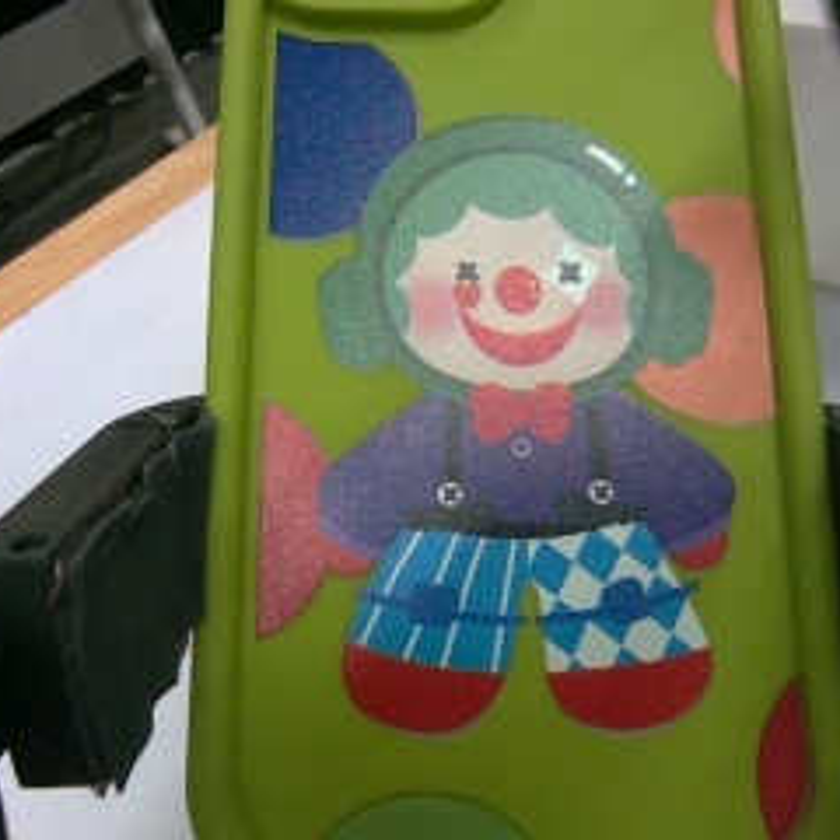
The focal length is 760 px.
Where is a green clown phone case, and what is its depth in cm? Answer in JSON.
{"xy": [523, 656], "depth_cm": 8.3}
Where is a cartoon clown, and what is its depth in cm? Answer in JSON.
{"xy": [523, 288], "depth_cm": 8.9}
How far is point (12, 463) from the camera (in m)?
0.304
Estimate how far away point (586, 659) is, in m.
0.083
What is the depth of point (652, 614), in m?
0.084
